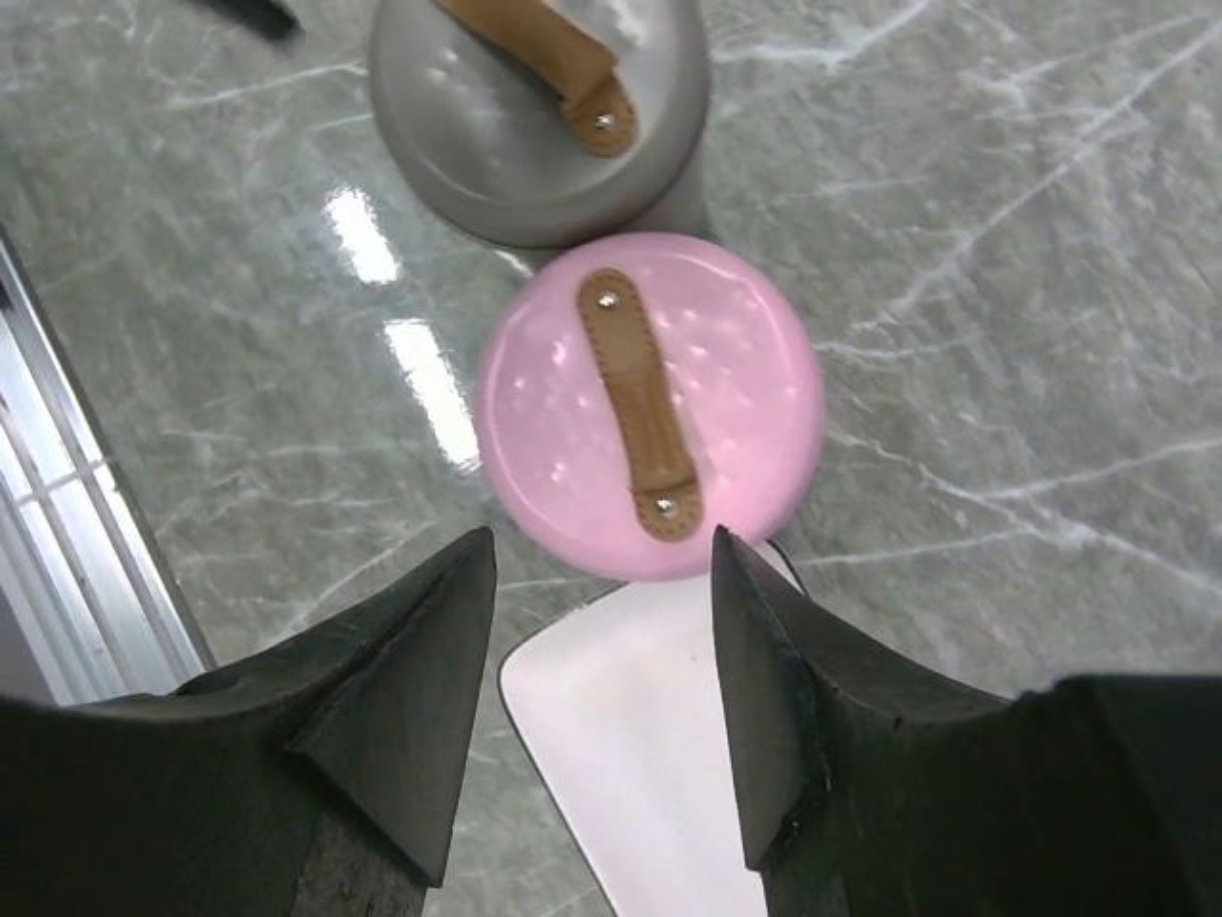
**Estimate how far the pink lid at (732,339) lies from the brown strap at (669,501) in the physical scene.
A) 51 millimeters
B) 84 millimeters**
A) 51 millimeters

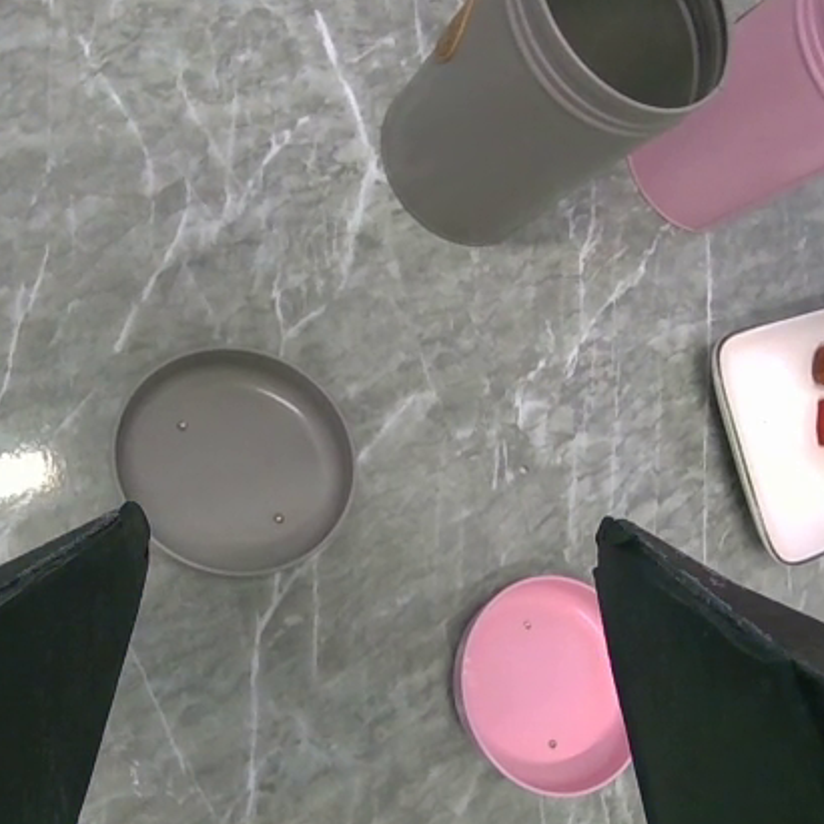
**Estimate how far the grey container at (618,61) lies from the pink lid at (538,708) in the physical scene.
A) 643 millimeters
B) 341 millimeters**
B) 341 millimeters

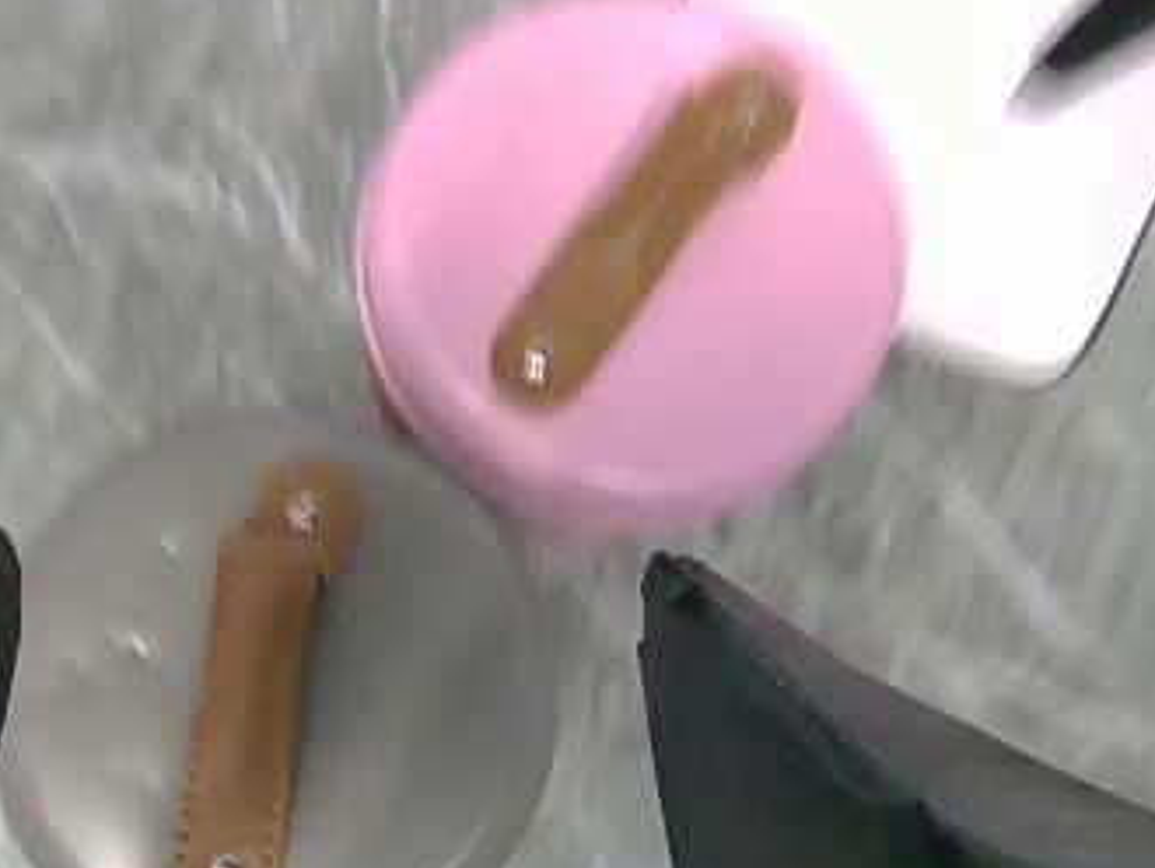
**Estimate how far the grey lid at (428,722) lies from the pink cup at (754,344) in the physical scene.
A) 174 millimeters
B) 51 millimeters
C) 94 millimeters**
C) 94 millimeters

